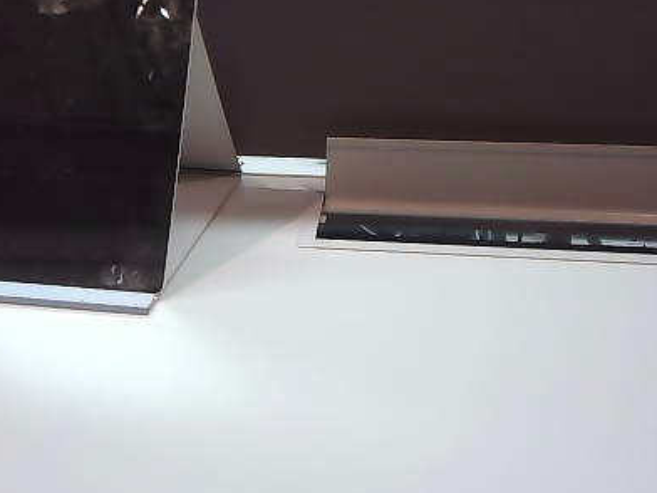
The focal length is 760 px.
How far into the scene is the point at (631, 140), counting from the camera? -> The distance from the camera to the point at (631, 140) comes out to 65.6 centimetres.
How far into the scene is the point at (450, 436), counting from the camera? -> The distance from the camera to the point at (450, 436) comes out to 39.0 centimetres.
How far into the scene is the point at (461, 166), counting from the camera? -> The distance from the camera to the point at (461, 166) comes out to 66.1 centimetres.
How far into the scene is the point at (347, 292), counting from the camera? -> The distance from the camera to the point at (347, 292) comes out to 52.9 centimetres.
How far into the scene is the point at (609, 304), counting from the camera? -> The distance from the camera to the point at (609, 304) comes out to 52.1 centimetres.
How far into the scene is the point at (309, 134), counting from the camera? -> The distance from the camera to the point at (309, 134) comes out to 67.6 centimetres.
